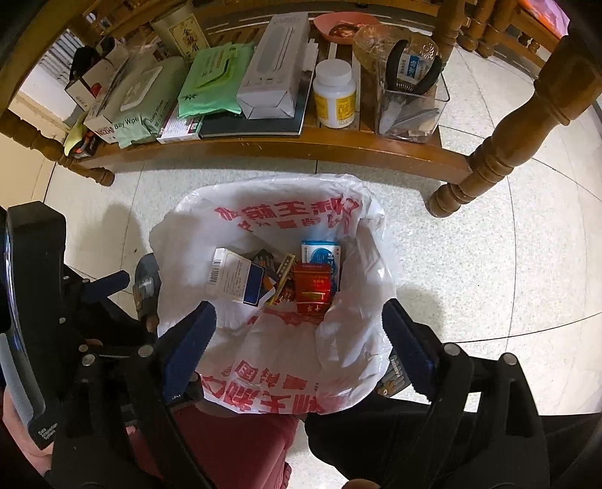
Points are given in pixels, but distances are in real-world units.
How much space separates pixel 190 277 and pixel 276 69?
270mm

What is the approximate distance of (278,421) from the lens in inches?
12.29

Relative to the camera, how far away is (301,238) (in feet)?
1.137

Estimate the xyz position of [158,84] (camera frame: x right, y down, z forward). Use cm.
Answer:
(-23.4, -25.8, 26.0)

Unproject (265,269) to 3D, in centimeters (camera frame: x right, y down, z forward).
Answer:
(-5.3, 4.0, 33.5)

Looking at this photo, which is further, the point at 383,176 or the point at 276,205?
the point at 383,176

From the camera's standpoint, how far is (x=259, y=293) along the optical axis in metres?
0.320

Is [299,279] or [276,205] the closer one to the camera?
[276,205]

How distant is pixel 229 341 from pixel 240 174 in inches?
13.38

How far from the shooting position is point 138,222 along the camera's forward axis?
497 mm

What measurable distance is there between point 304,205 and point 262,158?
10.96 inches

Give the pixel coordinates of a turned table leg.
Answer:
(500, 150)

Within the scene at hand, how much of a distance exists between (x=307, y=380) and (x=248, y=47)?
0.458 metres

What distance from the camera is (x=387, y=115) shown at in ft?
0.747

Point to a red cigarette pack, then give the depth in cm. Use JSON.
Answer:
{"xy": [312, 287], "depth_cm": 35.2}

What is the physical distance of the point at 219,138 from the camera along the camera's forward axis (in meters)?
0.292

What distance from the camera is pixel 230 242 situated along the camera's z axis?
1.012ft

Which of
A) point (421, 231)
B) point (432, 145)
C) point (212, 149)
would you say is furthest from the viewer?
point (421, 231)

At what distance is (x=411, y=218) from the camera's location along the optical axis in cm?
41.3
